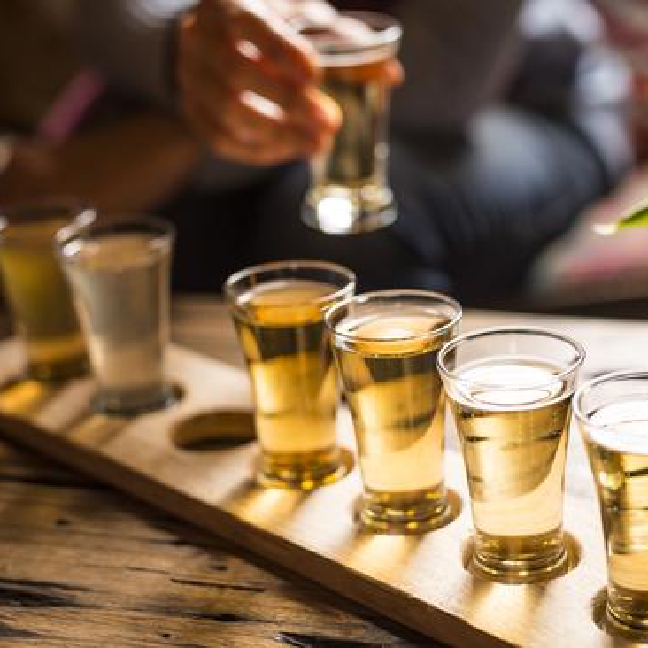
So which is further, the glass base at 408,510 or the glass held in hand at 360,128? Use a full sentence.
Comparing the glass held in hand at 360,128 and the glass base at 408,510, the more distant object is the glass held in hand.
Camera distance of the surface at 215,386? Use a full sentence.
In camera coordinates, the surface at 215,386 has a depth of 112.4 cm.
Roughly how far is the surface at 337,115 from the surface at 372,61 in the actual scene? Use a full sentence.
The surface at 337,115 and the surface at 372,61 sit about 3.3 cm from each other.
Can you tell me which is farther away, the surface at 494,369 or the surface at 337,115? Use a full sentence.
Of the surface at 494,369 and the surface at 337,115, the one with the larger depth is the surface at 337,115.
